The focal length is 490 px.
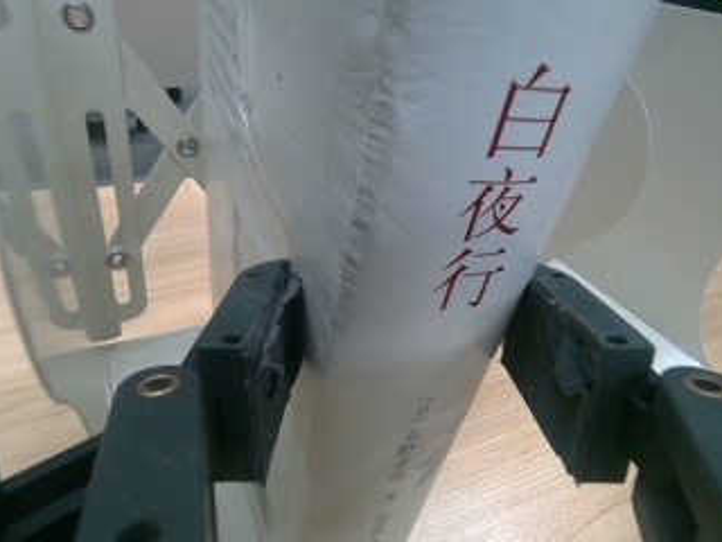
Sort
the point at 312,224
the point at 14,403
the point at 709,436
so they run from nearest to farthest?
the point at 709,436, the point at 312,224, the point at 14,403

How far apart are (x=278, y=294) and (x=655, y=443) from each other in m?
0.061

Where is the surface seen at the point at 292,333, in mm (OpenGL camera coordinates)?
(-12, -11, -87)

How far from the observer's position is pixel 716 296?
1.186 ft

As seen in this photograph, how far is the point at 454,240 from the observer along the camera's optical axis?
0.238ft

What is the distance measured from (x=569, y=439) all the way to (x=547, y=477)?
0.164 metres

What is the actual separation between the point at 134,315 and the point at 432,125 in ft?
0.715

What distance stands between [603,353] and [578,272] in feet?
0.998

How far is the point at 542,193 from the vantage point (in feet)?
0.241

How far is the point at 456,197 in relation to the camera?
0.069m

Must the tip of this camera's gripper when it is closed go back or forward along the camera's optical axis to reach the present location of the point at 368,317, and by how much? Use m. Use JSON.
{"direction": "back", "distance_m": 0.035}

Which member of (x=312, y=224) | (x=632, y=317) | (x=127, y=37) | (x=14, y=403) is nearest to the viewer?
(x=312, y=224)

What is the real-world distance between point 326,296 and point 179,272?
237 mm

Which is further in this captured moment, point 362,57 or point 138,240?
point 138,240

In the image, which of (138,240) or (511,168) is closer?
(511,168)

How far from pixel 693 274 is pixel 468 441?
171mm

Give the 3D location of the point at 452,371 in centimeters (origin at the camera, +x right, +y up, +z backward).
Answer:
(1.7, -1.9, -9.1)

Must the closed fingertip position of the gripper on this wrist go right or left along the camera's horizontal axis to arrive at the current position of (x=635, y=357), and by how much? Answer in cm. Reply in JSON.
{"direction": "right", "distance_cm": 3.3}

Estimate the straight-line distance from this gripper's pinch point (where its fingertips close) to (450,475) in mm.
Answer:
133

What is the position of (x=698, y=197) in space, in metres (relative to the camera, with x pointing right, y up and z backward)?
(0.186, 0.041, -0.274)

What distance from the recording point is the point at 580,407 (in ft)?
0.249

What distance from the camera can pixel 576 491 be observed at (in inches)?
8.60

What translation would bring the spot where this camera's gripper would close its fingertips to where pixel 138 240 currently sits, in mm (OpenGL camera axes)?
(-106, 21, -102)

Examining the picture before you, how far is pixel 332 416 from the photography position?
91 mm

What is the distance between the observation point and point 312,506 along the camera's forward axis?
0.362 feet

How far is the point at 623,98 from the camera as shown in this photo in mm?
208

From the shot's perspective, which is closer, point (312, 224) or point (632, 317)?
point (312, 224)
